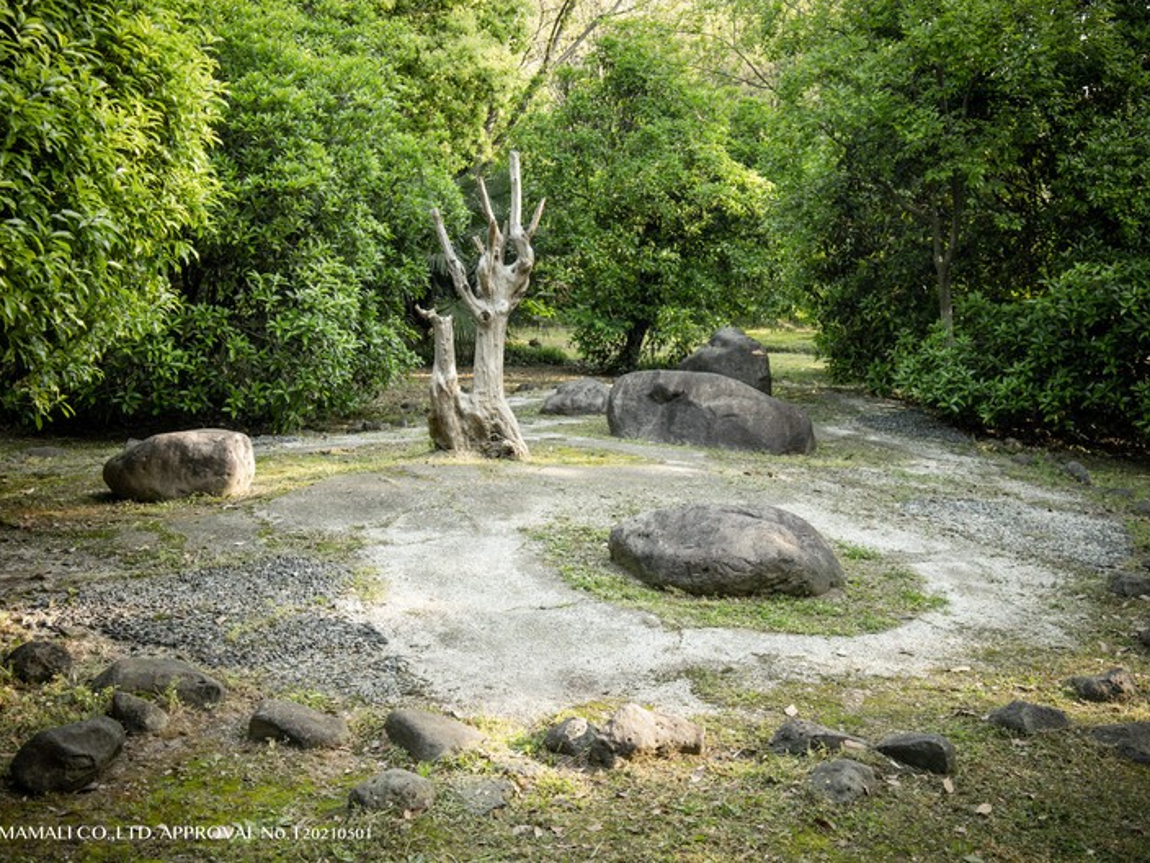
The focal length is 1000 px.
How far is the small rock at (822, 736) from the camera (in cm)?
401.6
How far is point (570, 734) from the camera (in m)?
3.971
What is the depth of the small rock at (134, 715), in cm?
398.6
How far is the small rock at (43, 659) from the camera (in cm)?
441.0
